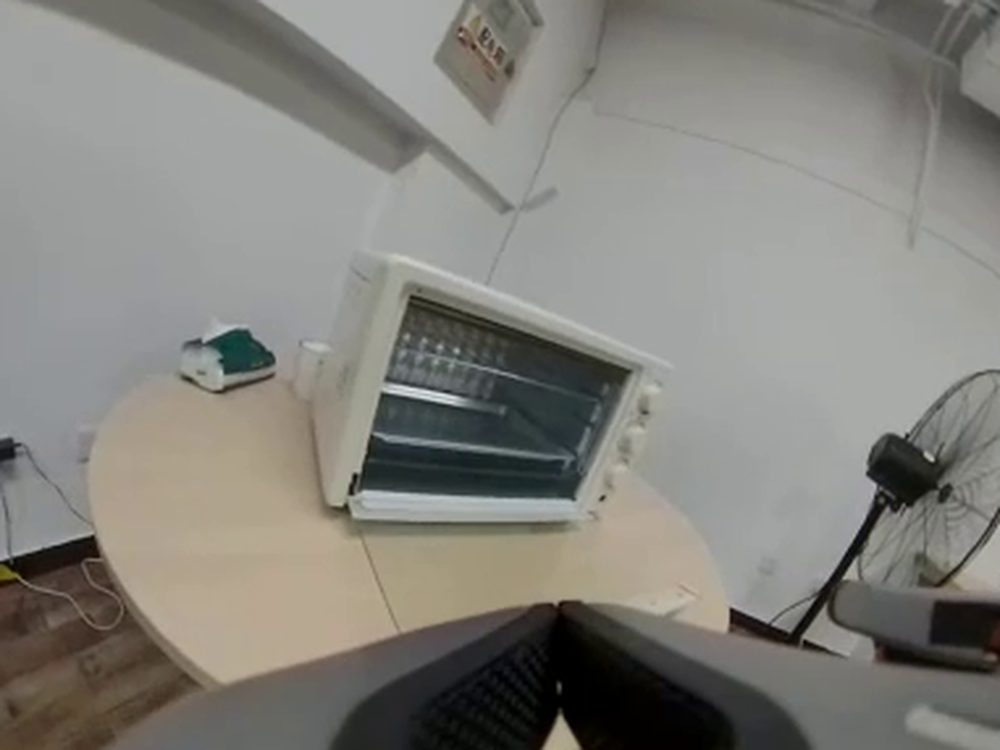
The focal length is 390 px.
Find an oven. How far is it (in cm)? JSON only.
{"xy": [476, 410], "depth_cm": 68.1}
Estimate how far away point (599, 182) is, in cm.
170.1
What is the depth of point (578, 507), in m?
0.565
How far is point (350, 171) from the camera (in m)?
1.051
